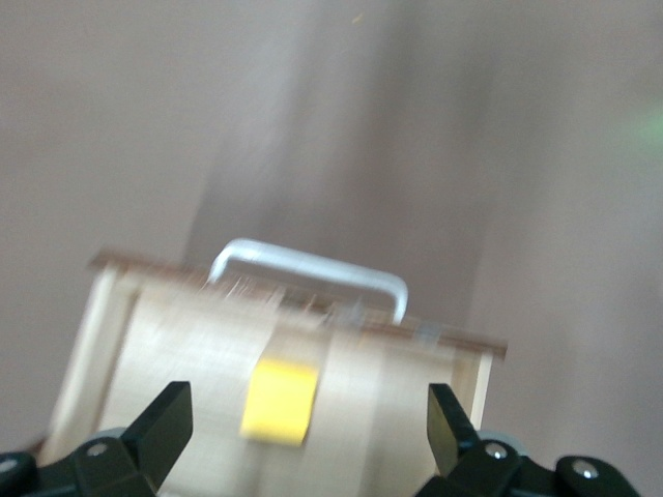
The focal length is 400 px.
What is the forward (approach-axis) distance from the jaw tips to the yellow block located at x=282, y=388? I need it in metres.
About 0.159 m along the axis.
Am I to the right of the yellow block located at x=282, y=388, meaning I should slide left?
Yes
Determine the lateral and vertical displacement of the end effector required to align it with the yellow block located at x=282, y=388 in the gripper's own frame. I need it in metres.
Move 0.033 m to the left and 0.063 m down.
